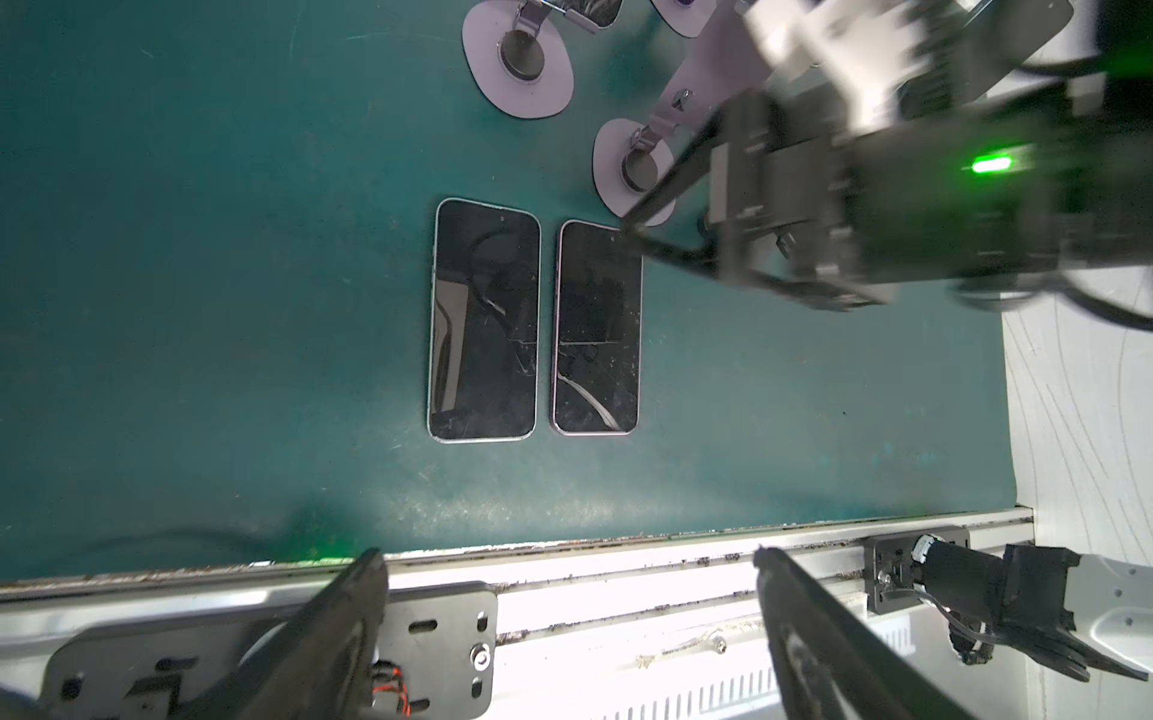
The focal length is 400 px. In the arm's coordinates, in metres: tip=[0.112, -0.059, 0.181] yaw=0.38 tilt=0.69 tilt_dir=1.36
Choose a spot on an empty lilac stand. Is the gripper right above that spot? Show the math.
Empty lilac stand: at (634, 165)
Going straight down, the gripper lands at: (447, 456)
Error right in the picture ≈ 0.141 m
Error up in the picture ≈ 0.208 m
Picture right, in the arm's axes = (cos(yaw), sin(yaw)) = (cos(0.38), sin(0.38)) = (0.929, 0.371)
Picture up, in the arm's axes = (-sin(yaw), cos(yaw)) = (-0.371, 0.929)
Move = error right × picture right + error up × picture up = 0.141 × (0.929, 0.371) + 0.208 × (-0.371, 0.929) = (0.054, 0.246) m
Target = tip + move = (0.112, -0.059) + (0.054, 0.246) = (0.166, 0.187) m
Length of the move = √(0.054² + 0.246²) = 0.252 m
Lined up (within 0.02 m)? 0.252 ≥ 0.02, so no
